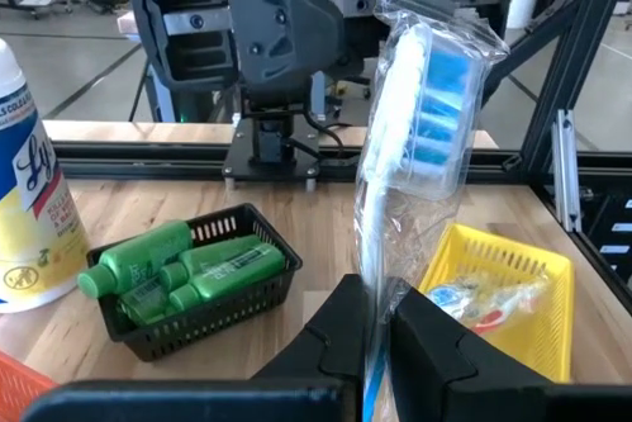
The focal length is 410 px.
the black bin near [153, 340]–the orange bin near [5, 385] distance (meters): 0.09
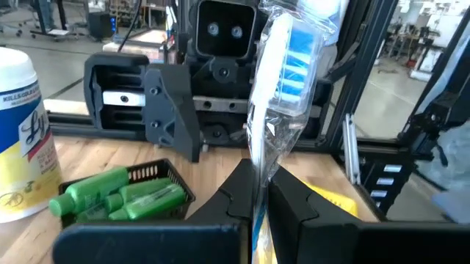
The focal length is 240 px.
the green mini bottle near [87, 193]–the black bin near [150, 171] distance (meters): 0.11
